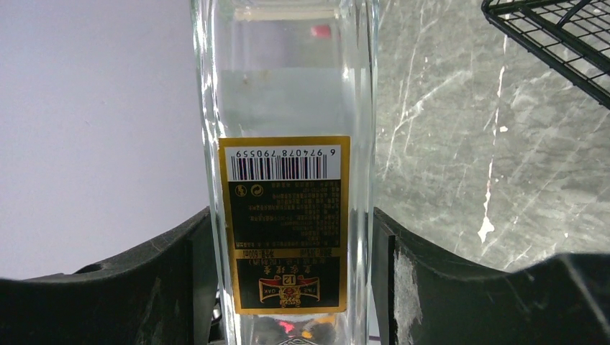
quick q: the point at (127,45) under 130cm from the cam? yes
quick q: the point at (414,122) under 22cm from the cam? no
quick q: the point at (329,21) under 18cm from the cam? yes
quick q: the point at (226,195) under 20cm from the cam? yes
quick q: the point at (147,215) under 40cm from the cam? no
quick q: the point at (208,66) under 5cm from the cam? no
